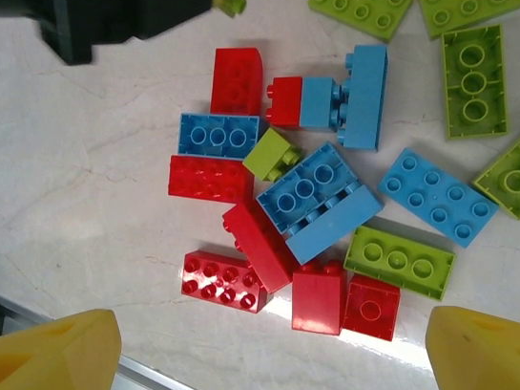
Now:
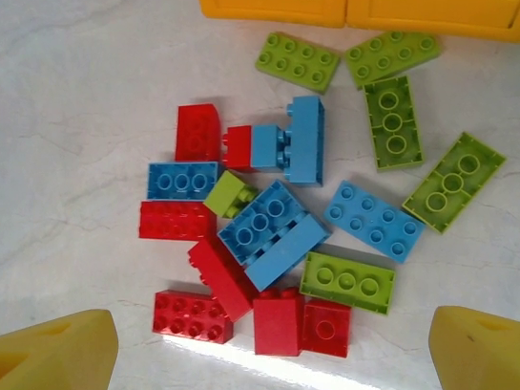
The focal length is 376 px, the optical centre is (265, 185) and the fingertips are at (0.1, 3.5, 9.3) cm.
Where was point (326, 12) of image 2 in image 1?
out of view
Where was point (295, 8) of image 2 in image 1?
out of view
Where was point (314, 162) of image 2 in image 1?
[374, 126]
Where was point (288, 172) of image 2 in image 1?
[342, 135]
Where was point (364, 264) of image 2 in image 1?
[420, 243]
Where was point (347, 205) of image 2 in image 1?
[408, 178]
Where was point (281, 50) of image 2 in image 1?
out of view
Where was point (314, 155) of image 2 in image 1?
[375, 117]
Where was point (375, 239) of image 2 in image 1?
[437, 218]
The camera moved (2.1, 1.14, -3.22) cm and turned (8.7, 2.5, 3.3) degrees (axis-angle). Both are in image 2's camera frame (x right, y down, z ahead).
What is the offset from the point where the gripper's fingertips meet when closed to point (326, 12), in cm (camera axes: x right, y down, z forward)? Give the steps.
In image 1: out of view, so can't triangulate
Depth ≈ 27.0 cm
Right of the camera = (x − centre x) × depth ÷ focal length = (326 − 265) × 27.0 ÷ 376 = 4.4 cm
Down from the camera = (y − centre y) × depth ÷ focal length = (12 − 185) × 27.0 ÷ 376 = -12.4 cm
From the fingertips = (right, down, depth) − fingertips = (4.4, -12.4, 27.0) − (0.1, 3.5, 9.3) = (4.3, -15.9, 17.7) cm
Between the fingers? no
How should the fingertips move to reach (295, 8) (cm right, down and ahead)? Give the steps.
In image 1: out of view, so can't triangulate
Depth ≈ 27.8 cm
Right of the camera = (x − centre x) × depth ÷ focal length = (295 − 265) × 27.8 ÷ 376 = 2.2 cm
Down from the camera = (y − centre y) × depth ÷ focal length = (8 − 185) × 27.8 ÷ 376 = -13.1 cm
From the fingertips = (right, down, depth) − fingertips = (2.2, -13.1, 27.8) − (0.1, 3.5, 9.3) = (2.1, -16.6, 18.5) cm
Between the fingers? no
